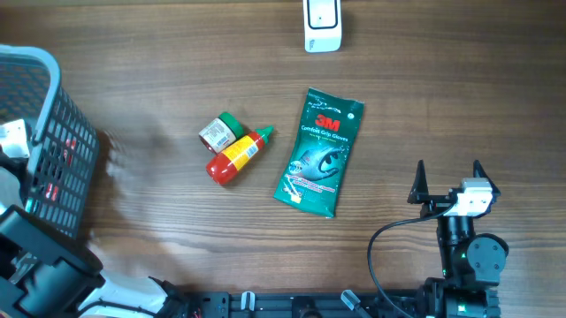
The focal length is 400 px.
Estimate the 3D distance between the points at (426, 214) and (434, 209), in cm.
3.2
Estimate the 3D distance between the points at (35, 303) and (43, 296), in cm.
1.1
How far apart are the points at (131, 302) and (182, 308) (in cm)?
17.1
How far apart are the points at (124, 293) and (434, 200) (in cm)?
50.7
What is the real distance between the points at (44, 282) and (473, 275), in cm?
55.9
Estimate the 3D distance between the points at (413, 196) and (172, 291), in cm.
45.4
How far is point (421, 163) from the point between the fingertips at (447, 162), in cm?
5.2
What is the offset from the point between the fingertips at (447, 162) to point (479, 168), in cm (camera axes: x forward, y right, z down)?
-2.4, 4.7, 1.1
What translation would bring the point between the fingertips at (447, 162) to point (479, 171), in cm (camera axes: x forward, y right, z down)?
-2.7, 4.5, 1.7
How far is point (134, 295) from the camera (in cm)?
59.4
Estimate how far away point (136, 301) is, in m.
0.604
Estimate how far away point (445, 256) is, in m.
0.671
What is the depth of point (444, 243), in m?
0.684
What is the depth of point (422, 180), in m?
0.706
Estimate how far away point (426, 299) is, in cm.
69.9
